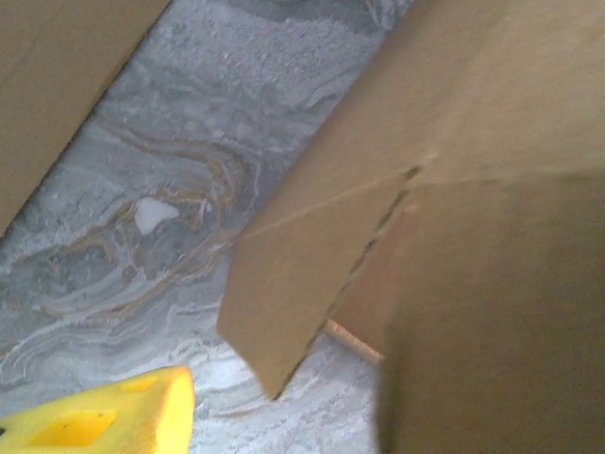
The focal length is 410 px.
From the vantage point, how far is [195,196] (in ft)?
0.726

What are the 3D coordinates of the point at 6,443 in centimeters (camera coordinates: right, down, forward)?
(-4.4, 3.2, 6.0)

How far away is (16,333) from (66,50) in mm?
143

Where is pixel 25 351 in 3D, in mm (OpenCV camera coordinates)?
(-131, 59, 189)

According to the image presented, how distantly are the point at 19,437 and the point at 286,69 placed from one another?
0.228 m

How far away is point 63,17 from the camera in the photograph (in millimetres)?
211

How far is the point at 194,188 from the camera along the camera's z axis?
0.728 ft

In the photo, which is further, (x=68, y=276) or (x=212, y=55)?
(x=212, y=55)

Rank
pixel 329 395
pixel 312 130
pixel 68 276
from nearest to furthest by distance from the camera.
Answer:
pixel 68 276, pixel 329 395, pixel 312 130

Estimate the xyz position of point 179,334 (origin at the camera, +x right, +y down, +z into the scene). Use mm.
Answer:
(-63, 55, 207)

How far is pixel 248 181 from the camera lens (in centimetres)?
23.0

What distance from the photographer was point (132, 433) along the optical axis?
63 mm

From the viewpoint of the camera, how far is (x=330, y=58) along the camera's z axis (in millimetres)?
256

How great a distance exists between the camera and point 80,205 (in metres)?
0.206

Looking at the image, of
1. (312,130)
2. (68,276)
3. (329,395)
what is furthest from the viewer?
(312,130)

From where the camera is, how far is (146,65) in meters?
0.227

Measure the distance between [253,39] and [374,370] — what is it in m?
0.207

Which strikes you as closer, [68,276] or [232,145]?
[68,276]

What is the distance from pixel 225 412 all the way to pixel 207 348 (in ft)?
0.110

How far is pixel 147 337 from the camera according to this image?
0.203 m

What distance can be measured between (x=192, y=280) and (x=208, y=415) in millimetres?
69

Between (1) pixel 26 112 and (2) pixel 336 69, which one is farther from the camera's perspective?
(2) pixel 336 69
